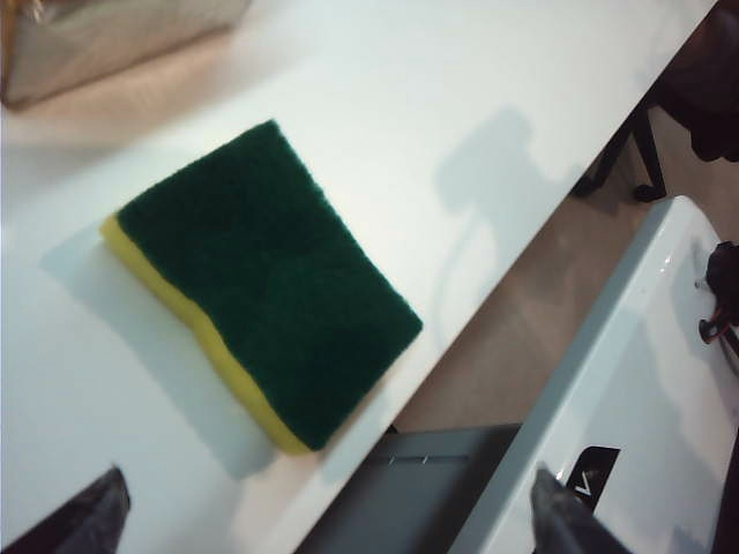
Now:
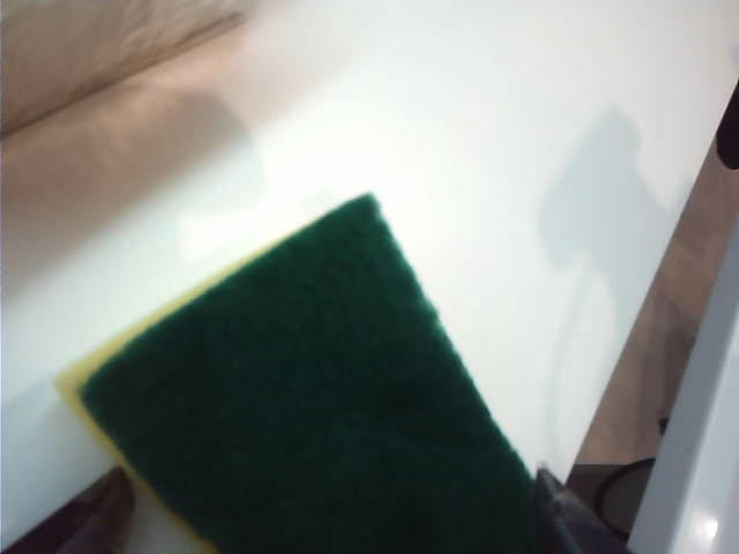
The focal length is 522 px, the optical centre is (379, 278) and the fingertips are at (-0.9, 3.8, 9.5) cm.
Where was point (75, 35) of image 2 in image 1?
[140, 26]
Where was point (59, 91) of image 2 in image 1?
[126, 57]
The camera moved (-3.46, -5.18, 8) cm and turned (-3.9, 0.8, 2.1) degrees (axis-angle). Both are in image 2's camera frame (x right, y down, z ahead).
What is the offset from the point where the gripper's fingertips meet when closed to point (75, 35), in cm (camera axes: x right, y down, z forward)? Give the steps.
Match in image 1: (140, 26)
Lens distortion: too large to triangulate
Estimated depth ≈ 8.7 cm
Right of the camera = (x - centre x) · depth / focal length = (75 - 379) · 8.7 / 522 = -5.1 cm
Down from the camera = (y - centre y) · depth / focal length = (35 - 278) · 8.7 / 522 = -4.0 cm
Offset = (right, down, depth) - fingertips = (-5.1, -4.0, 8.7) - (-0.9, 3.8, 9.5) = (-4.2, -7.8, -0.8) cm
Would the fingertips close on that exact spot? no
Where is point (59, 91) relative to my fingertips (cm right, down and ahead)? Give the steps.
Match in image 1: (126, 57)
Lens distortion: small
Without the rotation = (126, 57) rotated by (3.9, -0.8, -2.1) degrees = (100, 22)
Parallax in y = 22 - 91 = -69 px
Pixels from centre = 22 - 278 = -256 px
Depth = (focal length · move down - pixels from centre · move ahead) / parallax = (522 · (-5.18) - (-256) · 8) / (-69) = (-2703.96 - (-2048)) / (-69) = -655.96 / (-69) = 9.5 cm
Right of the camera = (x - centre x) · depth / focal length = (59 - 379) · 9.5 / 522 = -5.8 cm
Down from the camera = (y - centre y) · depth / focal length = (91 - 278) · 9.5 / 522 = -3.4 cm
Offset = (right, down, depth) - fingertips = (-5.8, -3.4, 9.5) - (-0.9, 3.8, 9.5) = (-4.9, -7.2, 0.0) cm
Would the fingertips close on that exact spot? no
